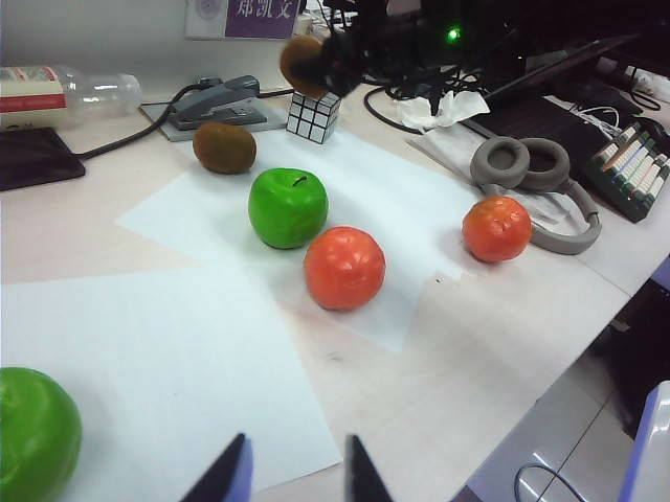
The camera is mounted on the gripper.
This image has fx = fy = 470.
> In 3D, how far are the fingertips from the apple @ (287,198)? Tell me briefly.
14.5 inches away.
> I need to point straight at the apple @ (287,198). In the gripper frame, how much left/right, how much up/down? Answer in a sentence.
You'd move 1.9 inches to the left and 3.7 inches down.
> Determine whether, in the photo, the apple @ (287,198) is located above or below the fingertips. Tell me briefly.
In the photo, the apple @ (287,198) is above the fingertips.
